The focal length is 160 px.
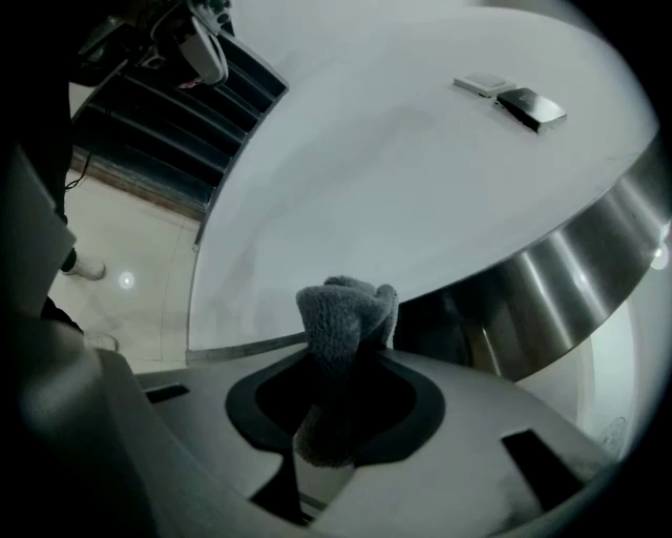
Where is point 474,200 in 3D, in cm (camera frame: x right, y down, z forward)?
(12.7, -6.0, 11.4)

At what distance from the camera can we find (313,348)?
8.4 centimetres

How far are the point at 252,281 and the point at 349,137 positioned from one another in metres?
0.331

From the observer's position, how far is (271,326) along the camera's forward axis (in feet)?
0.742

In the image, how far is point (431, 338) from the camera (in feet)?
0.297

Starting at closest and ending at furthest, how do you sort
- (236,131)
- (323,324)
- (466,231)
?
(323,324) → (466,231) → (236,131)

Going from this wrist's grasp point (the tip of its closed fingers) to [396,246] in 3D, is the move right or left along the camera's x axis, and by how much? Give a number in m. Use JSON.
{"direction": "right", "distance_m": 0.064}

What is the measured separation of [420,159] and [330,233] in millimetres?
146

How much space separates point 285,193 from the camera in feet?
1.012

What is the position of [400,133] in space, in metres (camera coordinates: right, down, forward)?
(0.090, -0.187, 0.181)

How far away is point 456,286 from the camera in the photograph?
0.296ft

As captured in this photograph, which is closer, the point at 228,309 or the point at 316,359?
the point at 316,359

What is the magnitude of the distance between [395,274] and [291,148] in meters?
0.439

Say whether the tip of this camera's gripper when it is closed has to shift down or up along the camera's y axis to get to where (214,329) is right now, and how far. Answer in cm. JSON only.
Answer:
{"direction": "down", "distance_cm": 14.4}

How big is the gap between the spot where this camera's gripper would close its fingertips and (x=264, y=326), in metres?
0.181

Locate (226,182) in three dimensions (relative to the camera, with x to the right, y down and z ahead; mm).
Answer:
(-750, -549, 862)

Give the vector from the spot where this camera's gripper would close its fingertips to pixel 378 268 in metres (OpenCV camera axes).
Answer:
(0.047, -0.049, 0.048)

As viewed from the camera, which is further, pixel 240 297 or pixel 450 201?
pixel 240 297

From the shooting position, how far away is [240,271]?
33.8 centimetres

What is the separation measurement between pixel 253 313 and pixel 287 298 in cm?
10.3

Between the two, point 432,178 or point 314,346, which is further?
point 432,178

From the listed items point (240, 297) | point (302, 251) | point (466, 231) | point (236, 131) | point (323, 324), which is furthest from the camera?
point (236, 131)

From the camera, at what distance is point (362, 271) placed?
0.537 ft

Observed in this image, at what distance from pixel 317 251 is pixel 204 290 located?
2.101ft

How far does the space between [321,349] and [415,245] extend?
0.391ft

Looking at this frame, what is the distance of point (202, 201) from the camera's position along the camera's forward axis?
31.03 inches

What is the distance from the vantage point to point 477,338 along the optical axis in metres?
0.074
